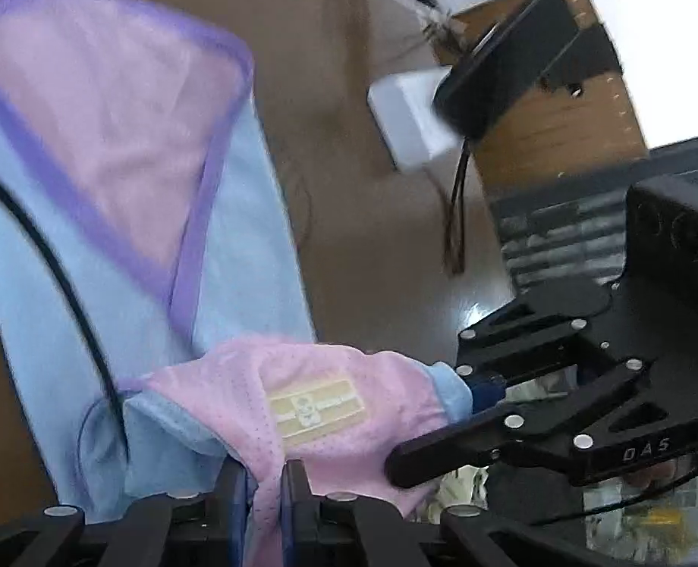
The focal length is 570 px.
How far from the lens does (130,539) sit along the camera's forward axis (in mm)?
77

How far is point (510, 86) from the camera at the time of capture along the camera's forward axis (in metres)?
0.456

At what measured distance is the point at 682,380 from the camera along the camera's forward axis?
0.194m

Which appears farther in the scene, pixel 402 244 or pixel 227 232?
pixel 402 244

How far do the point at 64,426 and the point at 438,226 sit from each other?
353 mm

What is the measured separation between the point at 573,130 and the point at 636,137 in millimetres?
120

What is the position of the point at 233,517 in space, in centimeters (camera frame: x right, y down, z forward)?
(-2.1, 4.3, 10.0)

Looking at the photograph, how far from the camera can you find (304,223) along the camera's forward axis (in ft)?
1.104

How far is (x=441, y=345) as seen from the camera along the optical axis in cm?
44.3

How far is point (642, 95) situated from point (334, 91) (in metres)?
1.097

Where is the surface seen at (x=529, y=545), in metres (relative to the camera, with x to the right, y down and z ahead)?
(0.030, 0.040, 0.080)

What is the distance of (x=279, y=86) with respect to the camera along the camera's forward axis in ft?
1.100

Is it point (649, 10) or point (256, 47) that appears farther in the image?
point (649, 10)

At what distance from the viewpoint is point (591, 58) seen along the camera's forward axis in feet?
2.954

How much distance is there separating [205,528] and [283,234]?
0.234 m

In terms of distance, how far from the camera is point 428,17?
578mm

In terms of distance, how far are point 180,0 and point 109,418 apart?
223 millimetres

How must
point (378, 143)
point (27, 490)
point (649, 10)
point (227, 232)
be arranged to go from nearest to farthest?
point (27, 490) < point (227, 232) < point (378, 143) < point (649, 10)

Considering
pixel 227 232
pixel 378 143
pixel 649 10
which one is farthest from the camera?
pixel 649 10

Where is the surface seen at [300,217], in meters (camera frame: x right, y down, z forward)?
(-0.027, -0.038, 0.334)

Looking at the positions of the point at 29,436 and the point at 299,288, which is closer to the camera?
the point at 29,436

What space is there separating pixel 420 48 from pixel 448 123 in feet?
0.418

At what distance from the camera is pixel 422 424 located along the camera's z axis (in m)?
0.200
